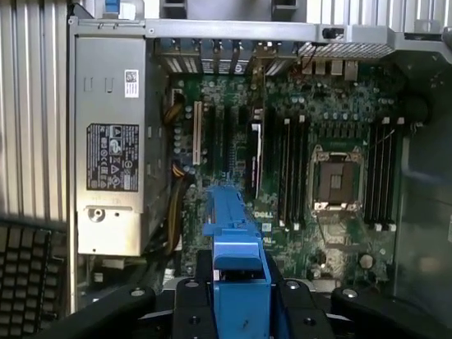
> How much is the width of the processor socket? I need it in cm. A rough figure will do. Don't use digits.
Seven centimetres.
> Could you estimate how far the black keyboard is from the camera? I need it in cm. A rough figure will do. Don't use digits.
Forty-six centimetres.
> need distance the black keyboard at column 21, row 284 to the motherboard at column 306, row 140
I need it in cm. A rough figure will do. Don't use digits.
Forty-five centimetres.
